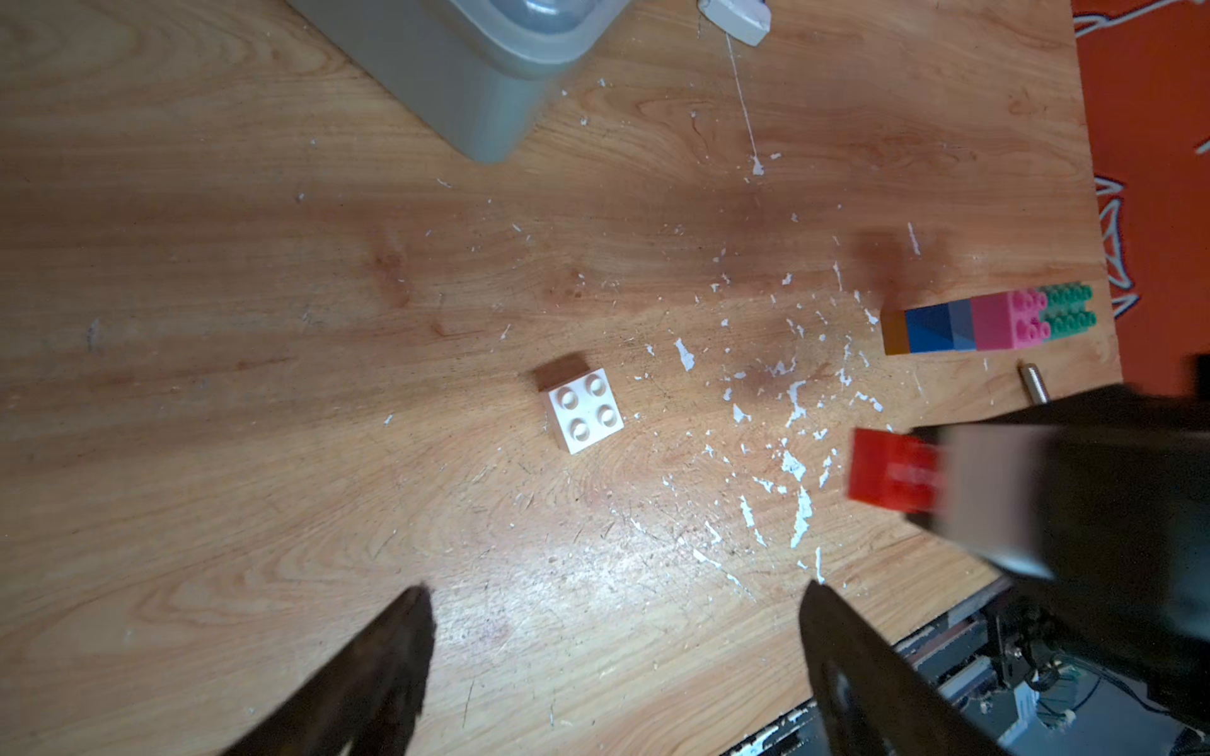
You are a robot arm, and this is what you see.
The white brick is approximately 3.4 centimeters in width.
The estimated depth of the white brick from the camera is 21.5 centimeters.
